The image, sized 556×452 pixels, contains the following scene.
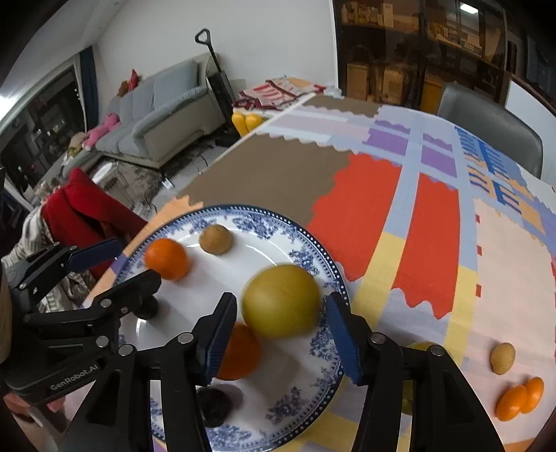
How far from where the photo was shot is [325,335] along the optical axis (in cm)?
12.8

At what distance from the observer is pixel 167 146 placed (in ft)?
4.666

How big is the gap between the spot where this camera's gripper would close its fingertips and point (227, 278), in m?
0.062

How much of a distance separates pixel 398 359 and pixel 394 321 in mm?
89

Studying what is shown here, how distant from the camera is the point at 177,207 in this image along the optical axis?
0.768 ft

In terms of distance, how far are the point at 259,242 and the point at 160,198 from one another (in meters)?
1.619

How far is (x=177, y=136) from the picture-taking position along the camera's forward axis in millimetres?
1459

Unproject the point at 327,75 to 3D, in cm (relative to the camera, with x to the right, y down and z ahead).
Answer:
(30.4, -108.0, 108.0)

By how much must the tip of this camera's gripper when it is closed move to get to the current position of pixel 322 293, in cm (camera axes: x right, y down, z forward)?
(2.8, 0.1, 1.7)

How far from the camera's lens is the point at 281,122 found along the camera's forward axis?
343mm

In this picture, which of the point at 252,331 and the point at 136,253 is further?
the point at 136,253

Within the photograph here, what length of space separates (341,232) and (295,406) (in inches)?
5.71

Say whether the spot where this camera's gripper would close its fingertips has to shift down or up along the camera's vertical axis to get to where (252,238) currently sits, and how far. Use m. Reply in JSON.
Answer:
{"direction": "up", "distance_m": 0.038}

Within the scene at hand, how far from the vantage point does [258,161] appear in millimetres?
271

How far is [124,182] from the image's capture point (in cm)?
106.1

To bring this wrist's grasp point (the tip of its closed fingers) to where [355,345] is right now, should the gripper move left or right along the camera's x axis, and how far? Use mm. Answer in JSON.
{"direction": "right", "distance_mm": 26}

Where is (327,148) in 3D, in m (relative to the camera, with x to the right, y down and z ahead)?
(0.063, -0.126, 0.273)

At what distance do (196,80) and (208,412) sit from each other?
216.4 centimetres

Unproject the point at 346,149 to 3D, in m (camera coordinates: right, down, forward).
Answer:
(0.090, -0.125, 0.267)

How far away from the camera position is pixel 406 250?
16.8 cm

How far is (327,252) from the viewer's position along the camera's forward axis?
0.162 metres

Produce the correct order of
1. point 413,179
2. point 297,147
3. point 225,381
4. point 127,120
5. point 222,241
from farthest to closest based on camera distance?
point 127,120 → point 297,147 → point 413,179 → point 222,241 → point 225,381

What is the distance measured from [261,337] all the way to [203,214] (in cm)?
13.1

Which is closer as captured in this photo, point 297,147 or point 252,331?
point 252,331

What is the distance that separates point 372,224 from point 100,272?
495 millimetres

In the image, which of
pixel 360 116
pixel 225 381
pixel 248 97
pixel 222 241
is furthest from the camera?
pixel 248 97
